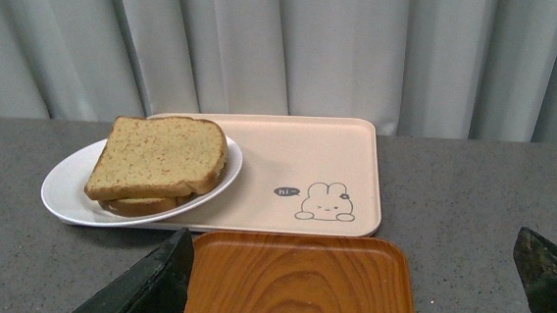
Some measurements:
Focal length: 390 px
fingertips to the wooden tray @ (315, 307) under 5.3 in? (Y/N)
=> N.
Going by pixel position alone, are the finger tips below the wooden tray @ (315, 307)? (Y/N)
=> N.
